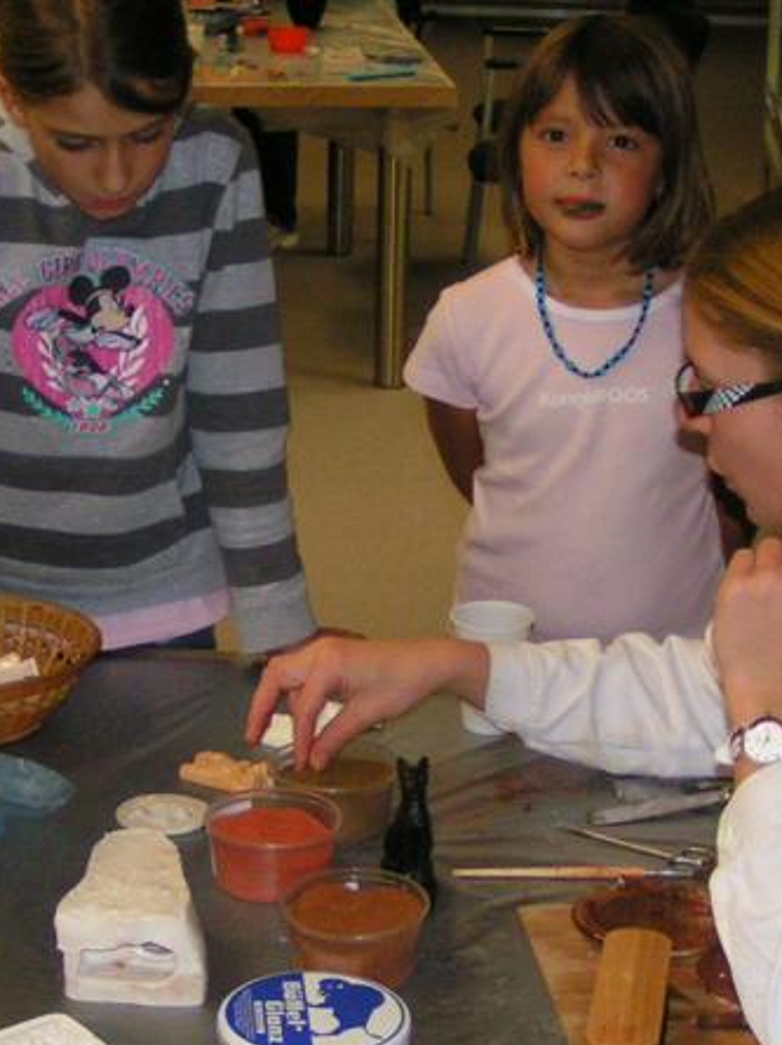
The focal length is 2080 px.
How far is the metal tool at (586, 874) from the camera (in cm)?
175.2
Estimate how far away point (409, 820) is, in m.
1.736
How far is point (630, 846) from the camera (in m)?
1.807
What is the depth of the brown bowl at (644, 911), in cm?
165.6
